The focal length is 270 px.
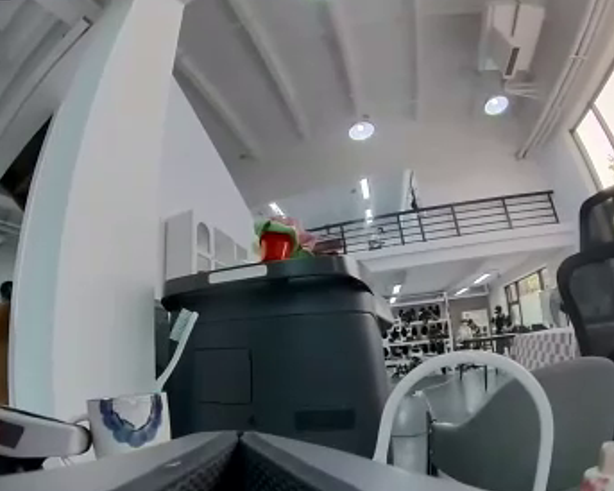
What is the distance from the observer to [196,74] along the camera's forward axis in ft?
13.36

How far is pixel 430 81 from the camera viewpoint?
15.422 feet

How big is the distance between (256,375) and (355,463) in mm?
486

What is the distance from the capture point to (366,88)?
481.0 cm

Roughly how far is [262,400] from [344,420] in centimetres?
16.9

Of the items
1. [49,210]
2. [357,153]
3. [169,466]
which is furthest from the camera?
[357,153]

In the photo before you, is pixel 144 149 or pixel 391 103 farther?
pixel 391 103

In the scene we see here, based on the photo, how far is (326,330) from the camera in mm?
528

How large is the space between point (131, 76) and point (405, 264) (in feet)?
17.84

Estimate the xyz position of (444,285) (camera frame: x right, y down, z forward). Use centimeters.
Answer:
(318.3, 82.9, 608.8)

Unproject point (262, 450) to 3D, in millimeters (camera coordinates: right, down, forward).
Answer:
(-13, 74, 80)

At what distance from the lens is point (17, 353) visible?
0.32 meters

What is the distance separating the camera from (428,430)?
645 mm

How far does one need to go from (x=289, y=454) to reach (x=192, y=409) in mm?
568

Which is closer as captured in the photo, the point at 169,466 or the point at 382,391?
the point at 169,466

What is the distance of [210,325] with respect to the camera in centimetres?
56.1

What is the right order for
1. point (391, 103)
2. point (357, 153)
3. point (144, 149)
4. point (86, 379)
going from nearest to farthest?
point (86, 379)
point (144, 149)
point (391, 103)
point (357, 153)

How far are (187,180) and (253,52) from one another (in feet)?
9.39

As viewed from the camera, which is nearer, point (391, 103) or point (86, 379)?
point (86, 379)

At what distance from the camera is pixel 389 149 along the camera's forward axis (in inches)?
226.25

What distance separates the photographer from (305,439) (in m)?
0.45

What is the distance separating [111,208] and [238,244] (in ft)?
7.65

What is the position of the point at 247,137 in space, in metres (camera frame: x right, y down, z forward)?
(-1.149, -2.275, 5.488)
